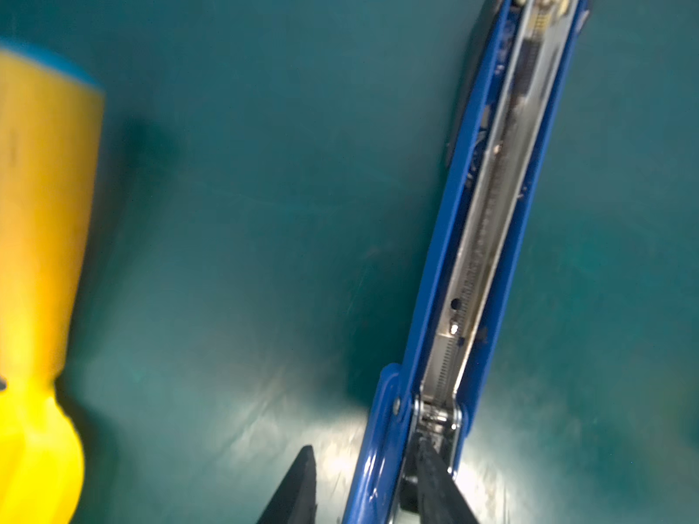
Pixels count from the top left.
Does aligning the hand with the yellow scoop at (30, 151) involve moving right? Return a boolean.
false
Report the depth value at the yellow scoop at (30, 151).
3.4 in
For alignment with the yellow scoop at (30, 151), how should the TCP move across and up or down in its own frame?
3.8 in to the left, 3.2 in up
